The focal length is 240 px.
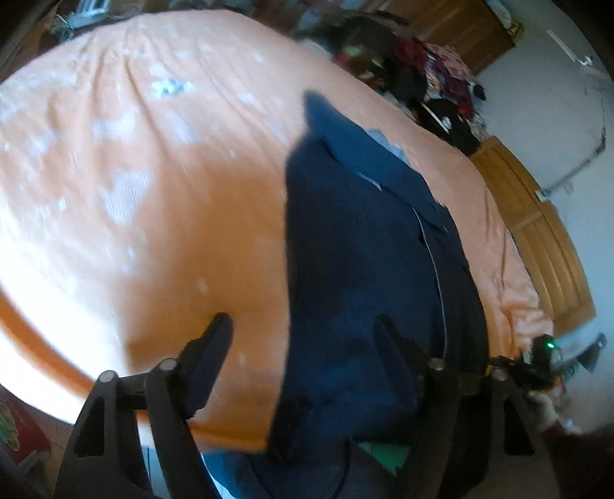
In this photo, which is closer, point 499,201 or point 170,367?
point 170,367

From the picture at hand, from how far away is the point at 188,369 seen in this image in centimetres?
6.4

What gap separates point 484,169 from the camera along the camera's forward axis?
4.236ft

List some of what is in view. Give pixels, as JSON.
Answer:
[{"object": "orange bedspread", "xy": [154, 192]}, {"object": "navy blue garment", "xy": [365, 238]}]

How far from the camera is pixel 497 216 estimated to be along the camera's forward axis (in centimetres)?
99.7

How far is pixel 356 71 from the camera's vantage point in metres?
1.404

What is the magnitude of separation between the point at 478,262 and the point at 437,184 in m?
0.330

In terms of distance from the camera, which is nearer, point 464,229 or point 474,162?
point 464,229

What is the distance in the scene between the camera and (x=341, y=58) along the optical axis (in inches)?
52.02

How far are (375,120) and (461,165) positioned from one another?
79.3 centimetres

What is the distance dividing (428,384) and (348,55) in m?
1.967

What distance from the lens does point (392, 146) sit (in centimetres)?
64.0

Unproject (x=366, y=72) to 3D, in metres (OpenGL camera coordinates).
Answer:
(0.418, 1.409, -1.391)

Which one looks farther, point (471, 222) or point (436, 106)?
point (436, 106)

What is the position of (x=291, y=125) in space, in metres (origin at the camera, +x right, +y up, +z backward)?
(-0.032, 0.204, -0.331)

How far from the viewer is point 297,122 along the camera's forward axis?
34.9 centimetres

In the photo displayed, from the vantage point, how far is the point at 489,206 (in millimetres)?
1003

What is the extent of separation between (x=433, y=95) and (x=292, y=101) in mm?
1672
